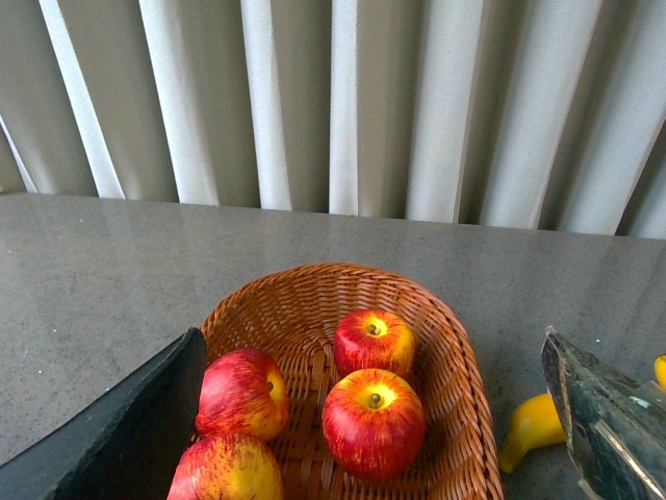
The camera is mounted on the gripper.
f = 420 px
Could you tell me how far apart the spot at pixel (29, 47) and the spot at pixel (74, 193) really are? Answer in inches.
9.7 in

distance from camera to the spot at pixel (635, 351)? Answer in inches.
17.3 in

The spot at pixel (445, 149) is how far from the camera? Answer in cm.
61.6 cm

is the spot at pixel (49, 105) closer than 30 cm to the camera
no

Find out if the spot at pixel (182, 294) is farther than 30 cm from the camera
yes

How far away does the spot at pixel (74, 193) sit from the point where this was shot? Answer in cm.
77.6 cm

